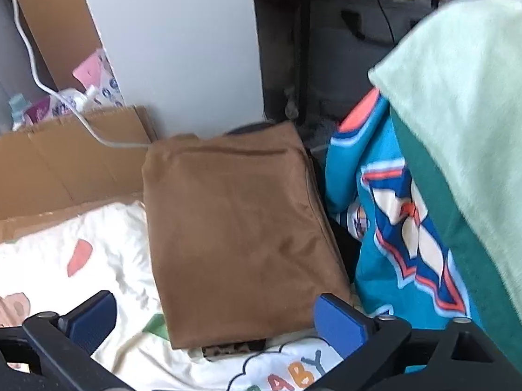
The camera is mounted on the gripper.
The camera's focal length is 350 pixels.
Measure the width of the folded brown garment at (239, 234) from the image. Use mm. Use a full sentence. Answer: The real width of the folded brown garment at (239, 234) is roughly 262 millimeters.
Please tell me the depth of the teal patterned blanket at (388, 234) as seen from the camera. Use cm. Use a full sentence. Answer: The distance between the lens and the teal patterned blanket at (388, 234) is 34.6 centimeters.
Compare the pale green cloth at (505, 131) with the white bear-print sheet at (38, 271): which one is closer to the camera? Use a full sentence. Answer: Comparing the pale green cloth at (505, 131) and the white bear-print sheet at (38, 271), the smaller distance from the camera belongs to the pale green cloth.
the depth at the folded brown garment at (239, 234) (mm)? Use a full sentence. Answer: Relative to the camera, the folded brown garment at (239, 234) sits at a depth of 491 millimeters.
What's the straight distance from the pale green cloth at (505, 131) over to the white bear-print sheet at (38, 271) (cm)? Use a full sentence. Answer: The pale green cloth at (505, 131) and the white bear-print sheet at (38, 271) sit about 73.7 centimeters from each other.
